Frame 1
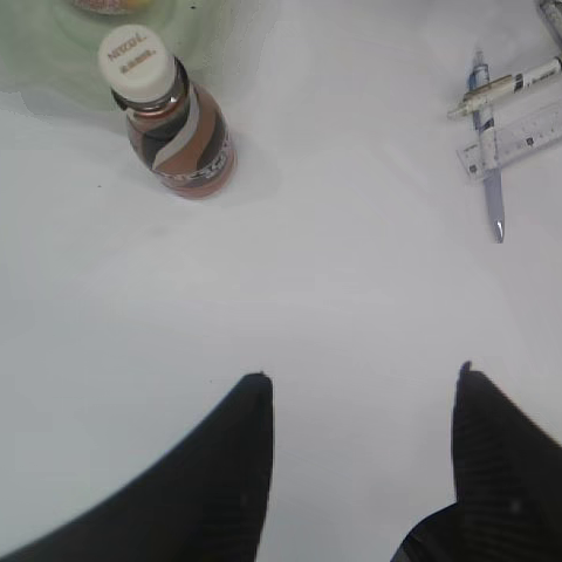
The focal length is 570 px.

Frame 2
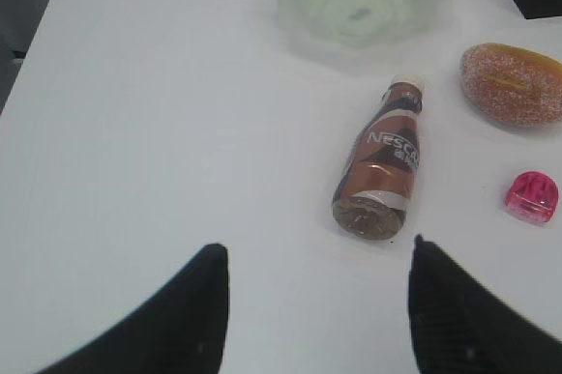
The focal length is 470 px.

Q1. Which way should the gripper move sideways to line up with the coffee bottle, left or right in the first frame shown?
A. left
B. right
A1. A. left

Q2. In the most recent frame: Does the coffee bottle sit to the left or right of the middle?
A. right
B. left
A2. A. right

